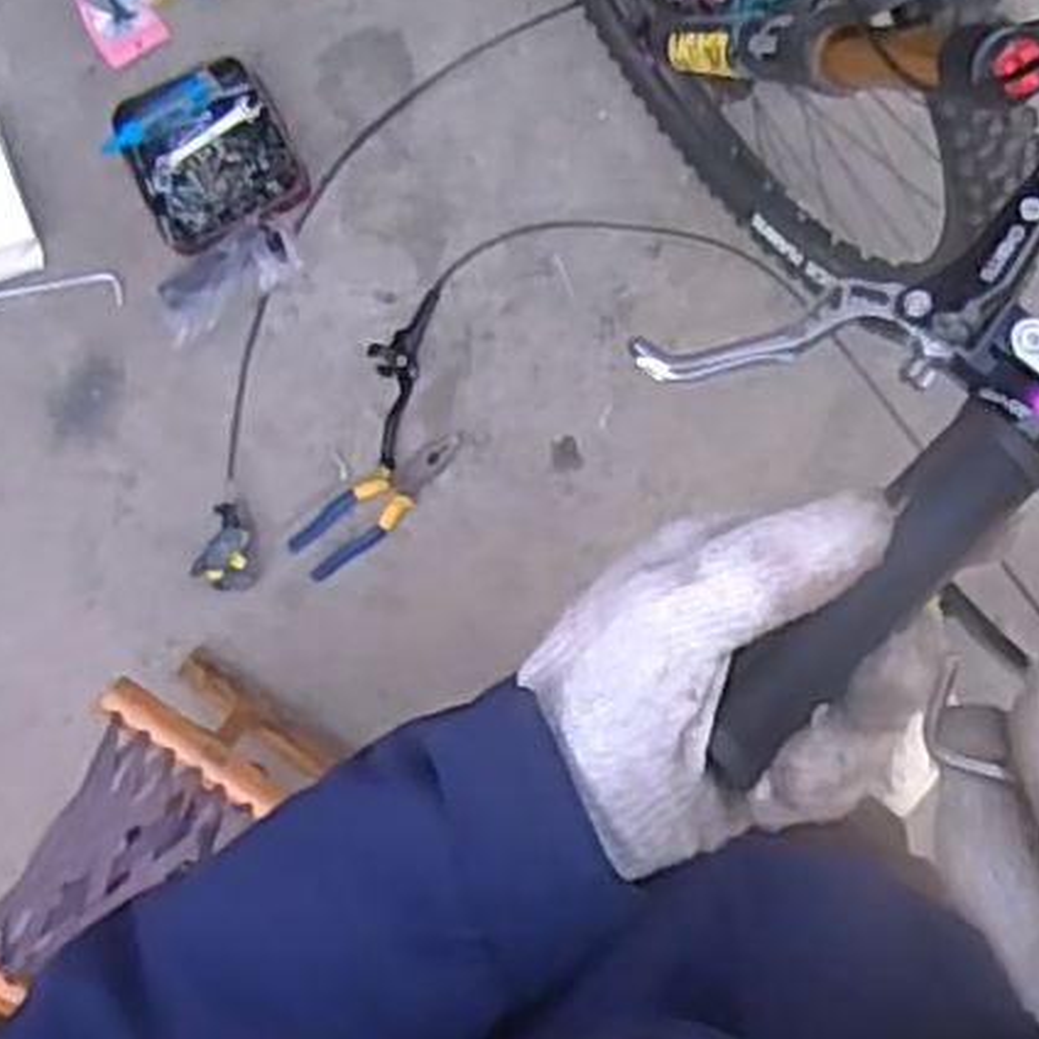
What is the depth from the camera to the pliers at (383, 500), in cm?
137.2
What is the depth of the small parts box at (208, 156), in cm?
137.9
